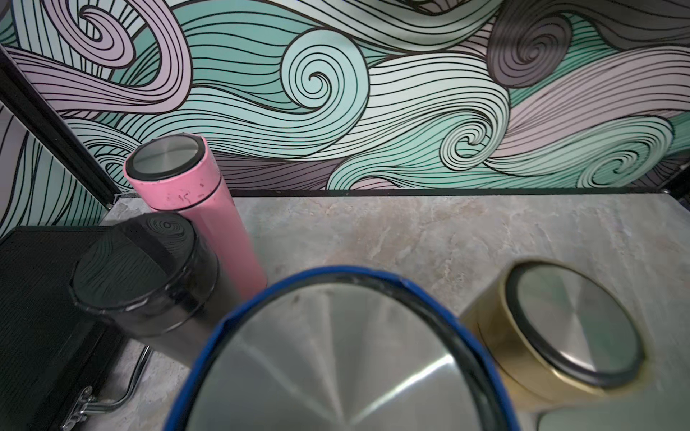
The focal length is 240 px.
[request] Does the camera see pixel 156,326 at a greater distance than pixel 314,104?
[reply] no
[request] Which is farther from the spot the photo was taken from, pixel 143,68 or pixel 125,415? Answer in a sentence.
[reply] Pixel 143,68, it's more distant.
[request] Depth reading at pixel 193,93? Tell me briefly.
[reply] Somewhere near 388 mm.
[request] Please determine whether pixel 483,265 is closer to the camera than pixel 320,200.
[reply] yes
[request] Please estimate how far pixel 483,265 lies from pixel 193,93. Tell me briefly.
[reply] ~536 mm
